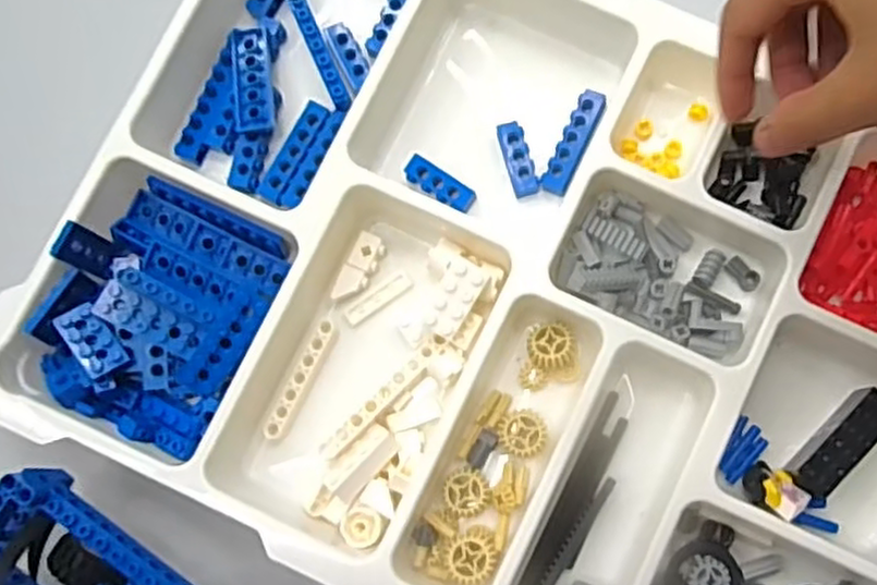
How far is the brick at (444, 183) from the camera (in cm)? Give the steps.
Opposite edges: (406, 164), (471, 207)
Real size ≈ 3.4 cm
Size in the image = √((471 - 406)² + (207 - 164)²) = 78 px
Focal length ≈ 760 px
Distance from the camera = focal length × real size / size in the image = 760 × 3.4 / 78 = 33.1 cm
